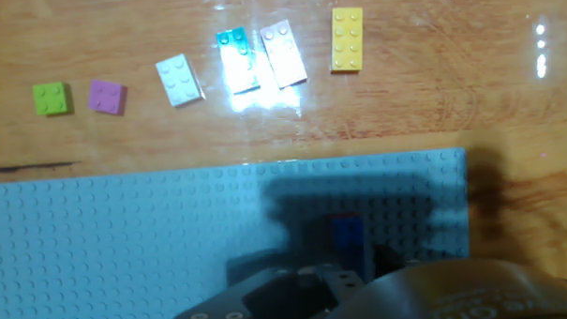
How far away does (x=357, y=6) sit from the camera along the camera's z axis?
236mm

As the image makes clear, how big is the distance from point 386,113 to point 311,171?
0.054 m

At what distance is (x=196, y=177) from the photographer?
0.782ft

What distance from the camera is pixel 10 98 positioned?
0.237m

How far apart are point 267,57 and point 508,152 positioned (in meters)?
0.147

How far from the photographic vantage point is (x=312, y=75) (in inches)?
9.39

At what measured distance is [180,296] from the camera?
0.243 meters

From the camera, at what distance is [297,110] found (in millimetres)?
240

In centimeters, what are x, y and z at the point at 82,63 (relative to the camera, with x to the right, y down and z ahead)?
(-11.1, -5.3, 23.6)

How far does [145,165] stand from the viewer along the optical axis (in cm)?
24.1

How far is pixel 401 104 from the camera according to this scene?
0.240 meters

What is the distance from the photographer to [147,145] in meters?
0.240

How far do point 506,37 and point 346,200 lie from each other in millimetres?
128

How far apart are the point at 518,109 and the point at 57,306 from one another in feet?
0.938

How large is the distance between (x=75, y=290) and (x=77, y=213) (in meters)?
0.045

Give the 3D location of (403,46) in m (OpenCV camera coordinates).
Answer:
(0.067, -0.063, 0.238)

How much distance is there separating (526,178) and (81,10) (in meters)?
0.267

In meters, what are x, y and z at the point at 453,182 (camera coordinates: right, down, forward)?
(0.096, 0.013, 0.241)
